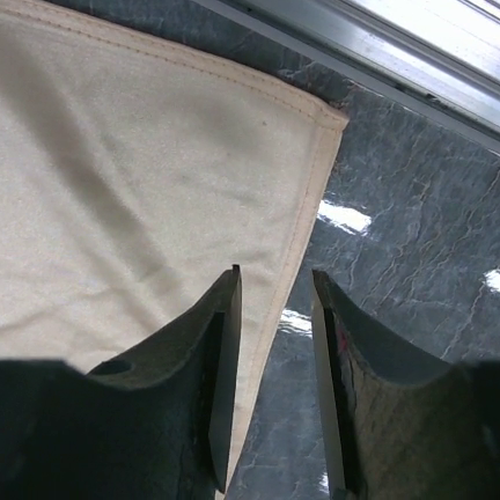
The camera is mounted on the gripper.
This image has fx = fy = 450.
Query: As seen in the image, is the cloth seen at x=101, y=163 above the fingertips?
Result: Yes.
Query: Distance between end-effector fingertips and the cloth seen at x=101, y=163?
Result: 82 mm.
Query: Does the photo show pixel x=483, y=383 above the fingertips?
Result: No.
